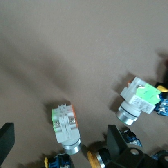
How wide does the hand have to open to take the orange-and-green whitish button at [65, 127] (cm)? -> ~2.9 centimetres
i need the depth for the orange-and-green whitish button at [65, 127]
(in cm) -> ~19.5 centimetres
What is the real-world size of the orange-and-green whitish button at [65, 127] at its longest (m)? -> ~0.069 metres
